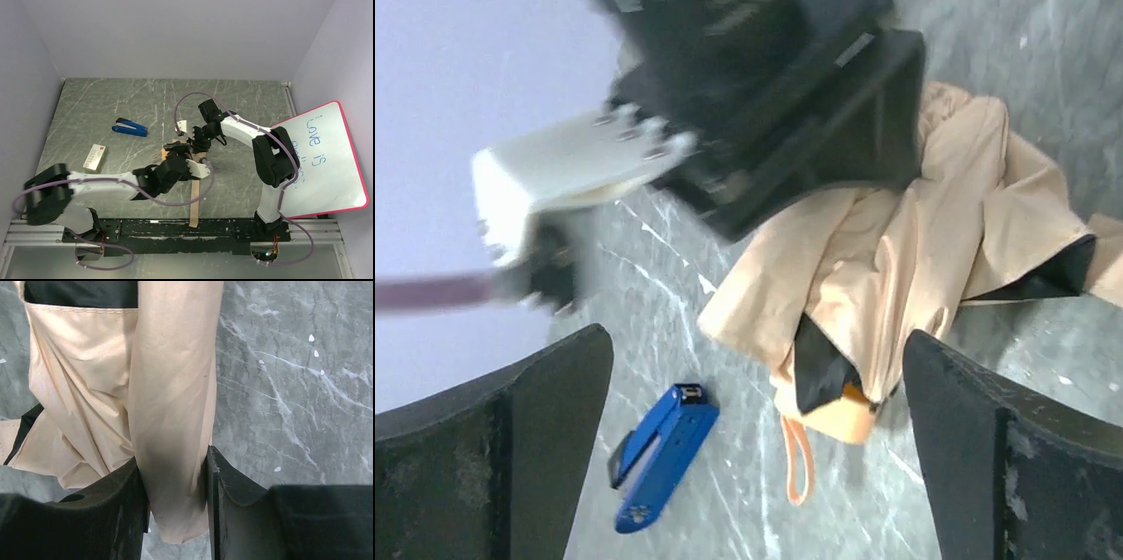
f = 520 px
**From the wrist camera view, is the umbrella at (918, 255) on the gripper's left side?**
no

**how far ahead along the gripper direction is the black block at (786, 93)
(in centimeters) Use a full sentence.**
The along-axis distance from the fingertips to the black block at (786, 93) works out to 6.3 centimetres.

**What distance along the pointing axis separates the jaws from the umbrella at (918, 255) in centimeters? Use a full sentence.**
In the pointing direction, the distance still to close between the jaws and the umbrella at (918, 255) is 6.9 centimetres.

